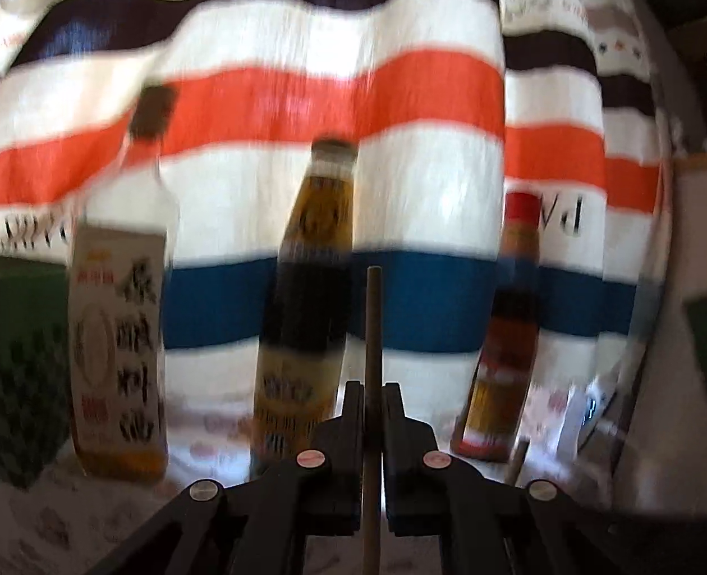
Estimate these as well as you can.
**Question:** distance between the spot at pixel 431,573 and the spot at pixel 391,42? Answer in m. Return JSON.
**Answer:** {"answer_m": 0.390}

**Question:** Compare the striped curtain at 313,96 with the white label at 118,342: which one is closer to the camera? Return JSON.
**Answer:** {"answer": "white label"}

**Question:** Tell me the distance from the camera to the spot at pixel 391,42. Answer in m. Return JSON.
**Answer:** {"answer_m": 0.208}

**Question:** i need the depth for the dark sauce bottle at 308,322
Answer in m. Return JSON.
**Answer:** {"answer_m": 0.217}

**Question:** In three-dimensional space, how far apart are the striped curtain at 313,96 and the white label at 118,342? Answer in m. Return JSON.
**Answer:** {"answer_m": 0.214}

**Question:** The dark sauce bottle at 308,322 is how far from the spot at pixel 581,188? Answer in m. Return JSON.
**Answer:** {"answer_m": 0.269}

